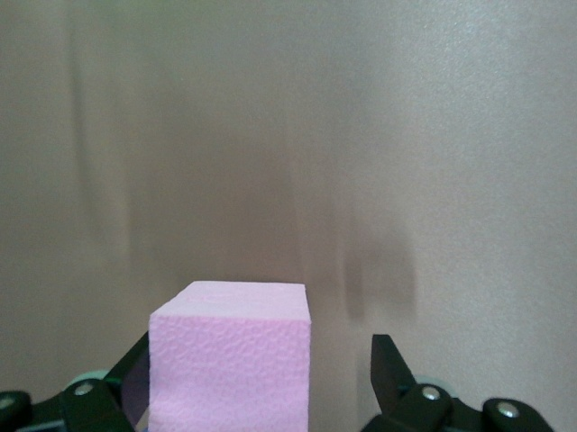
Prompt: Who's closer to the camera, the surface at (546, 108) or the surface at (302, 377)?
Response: The surface at (302, 377).

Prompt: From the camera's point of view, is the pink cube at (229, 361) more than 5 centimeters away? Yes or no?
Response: Yes.

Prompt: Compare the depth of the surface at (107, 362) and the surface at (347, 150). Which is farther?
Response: The surface at (107, 362).

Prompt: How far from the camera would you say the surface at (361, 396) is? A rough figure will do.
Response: 18 centimeters.

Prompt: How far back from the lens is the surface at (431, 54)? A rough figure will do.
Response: 17 centimeters.

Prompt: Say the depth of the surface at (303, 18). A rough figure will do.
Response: 18 centimeters.

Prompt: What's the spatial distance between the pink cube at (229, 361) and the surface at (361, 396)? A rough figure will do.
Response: 9 centimeters.

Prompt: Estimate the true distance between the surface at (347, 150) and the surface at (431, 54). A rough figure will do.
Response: 6 centimeters.

